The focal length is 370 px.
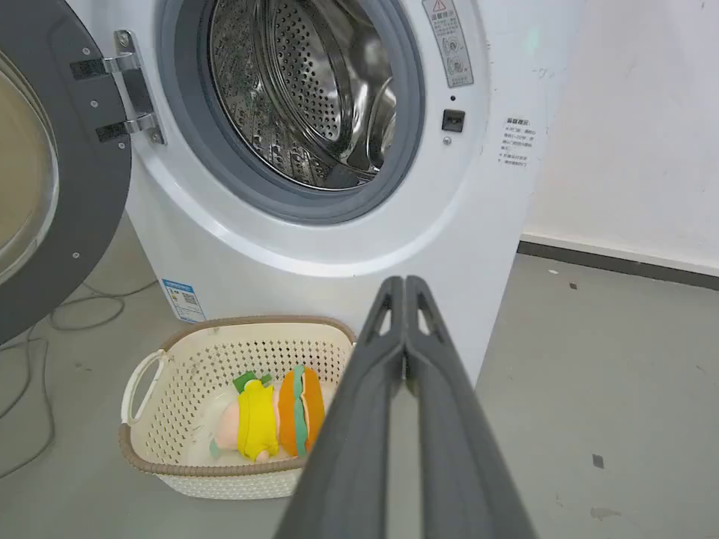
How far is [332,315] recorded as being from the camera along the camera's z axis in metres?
0.610

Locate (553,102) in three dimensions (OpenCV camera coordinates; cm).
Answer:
(17.9, -15.5, 32.1)

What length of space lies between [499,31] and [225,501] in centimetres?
67.2

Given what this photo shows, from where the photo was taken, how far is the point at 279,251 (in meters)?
0.588

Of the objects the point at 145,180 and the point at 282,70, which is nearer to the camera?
the point at 145,180

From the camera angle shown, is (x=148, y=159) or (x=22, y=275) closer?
(x=22, y=275)

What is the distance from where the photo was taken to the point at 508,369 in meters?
0.699

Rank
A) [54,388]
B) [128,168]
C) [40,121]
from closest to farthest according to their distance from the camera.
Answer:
[40,121], [128,168], [54,388]

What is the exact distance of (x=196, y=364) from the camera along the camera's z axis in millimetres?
629

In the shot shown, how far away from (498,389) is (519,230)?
0.381m

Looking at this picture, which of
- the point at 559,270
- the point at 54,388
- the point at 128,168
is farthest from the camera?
the point at 559,270

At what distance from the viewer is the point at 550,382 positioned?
0.672 meters

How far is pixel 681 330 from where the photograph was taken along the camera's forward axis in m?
0.750

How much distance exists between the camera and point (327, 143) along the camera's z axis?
867 mm

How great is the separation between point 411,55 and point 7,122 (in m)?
0.431

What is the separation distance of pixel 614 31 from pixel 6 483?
1.286 m

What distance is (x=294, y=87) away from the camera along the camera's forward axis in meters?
0.818

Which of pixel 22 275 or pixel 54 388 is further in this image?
pixel 54 388

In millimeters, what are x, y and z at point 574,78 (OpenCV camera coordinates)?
(440, -393, 705)

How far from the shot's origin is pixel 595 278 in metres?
0.908

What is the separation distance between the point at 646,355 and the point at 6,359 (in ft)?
4.297

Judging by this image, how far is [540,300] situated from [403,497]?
1.829 feet

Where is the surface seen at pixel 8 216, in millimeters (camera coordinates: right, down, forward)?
(-398, -60, 438)
